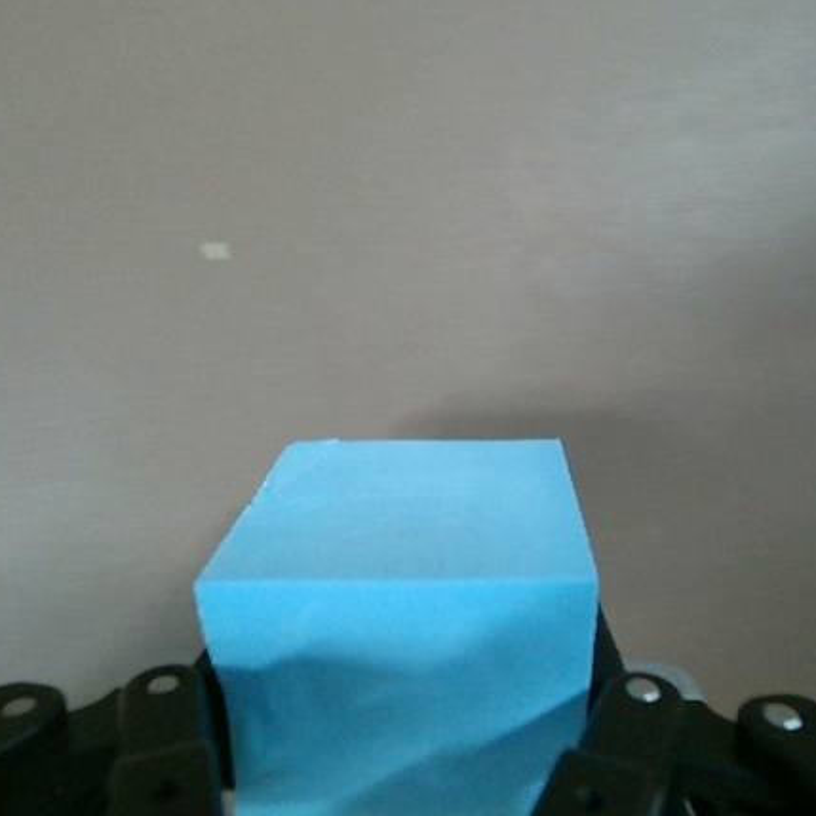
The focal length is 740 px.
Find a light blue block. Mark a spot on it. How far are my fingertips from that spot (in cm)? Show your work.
Where the fingertips would meet: at (423, 646), depth ≈ 16.4 cm
Light blue block: at (398, 602), depth ≈ 10.9 cm
Ahead = object depth - fingertip depth = 10.9 - 16.4 = -5.5 cm
Right of the fingertips ≈ 0.0 cm
Down from the fingertips ≈ -2.8 cm
Straight-line distance = √(ahead² + right² + down²) = √((-5.5)² + 0.0² + (-2.8)²) = 6.2 cm
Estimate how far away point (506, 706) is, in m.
0.115
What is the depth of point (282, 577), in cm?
10.8
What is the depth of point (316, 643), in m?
0.110
